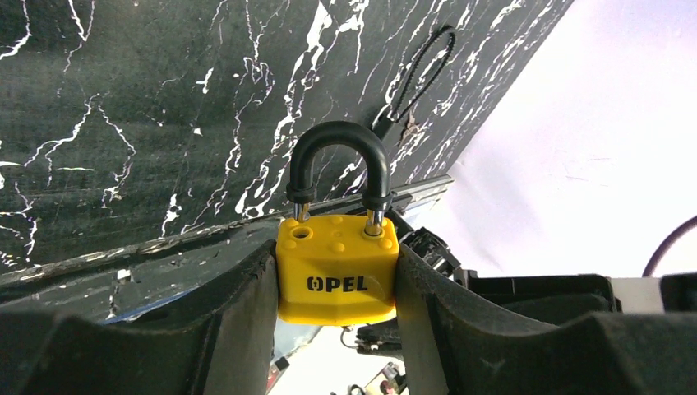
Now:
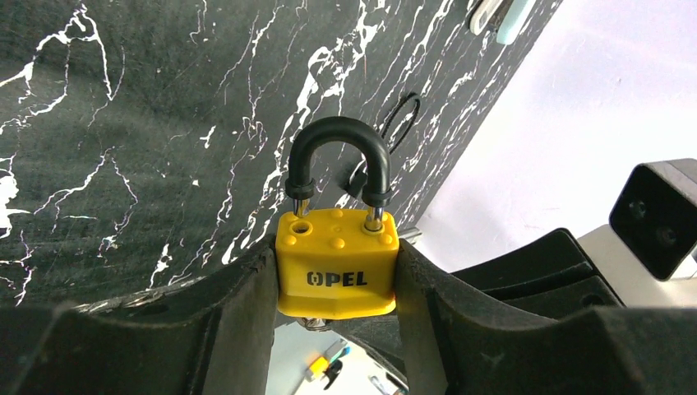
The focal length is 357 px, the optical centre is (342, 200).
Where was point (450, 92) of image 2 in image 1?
[493, 24]
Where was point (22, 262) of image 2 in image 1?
[24, 213]
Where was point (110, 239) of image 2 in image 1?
[112, 190]
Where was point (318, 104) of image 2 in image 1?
[333, 41]
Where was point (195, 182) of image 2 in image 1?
[196, 130]
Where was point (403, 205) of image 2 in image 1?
[433, 151]
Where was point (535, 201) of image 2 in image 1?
[582, 150]
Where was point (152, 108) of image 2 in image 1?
[135, 49]
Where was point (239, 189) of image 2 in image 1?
[247, 137]
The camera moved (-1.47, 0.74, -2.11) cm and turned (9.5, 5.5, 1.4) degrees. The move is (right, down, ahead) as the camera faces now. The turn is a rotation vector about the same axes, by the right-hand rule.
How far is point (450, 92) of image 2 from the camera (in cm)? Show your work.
Match in image 1: (493, 24)
Lens distortion: small
With the camera's turn undone = (493, 24) rotated by (-9.5, -5.5, -1.4) degrees = (443, 94)
Parallax in x = 443 − 450 = -7 px, too small to triangulate
Depth by eye ≈ 48.7 cm
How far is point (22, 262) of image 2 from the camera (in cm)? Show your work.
Match in image 1: (24, 213)
Lens distortion: small
With the camera's turn undone = (24, 213) rotated by (-9.5, -5.5, -1.4) degrees = (-51, 287)
Parallax in x = -51 − 22 = -73 px
Pixels from centre = -51 − 342 = -393 px
Depth = (focal length × move right − pixels from centre × move ahead) ÷ parallax = (357 × (-1.47) − (-393) × (-2.11)) ÷ (-73) = (-524.79 − 829.23) ÷ (-73) = -1354.02 ÷ (-73) = 18.5 cm
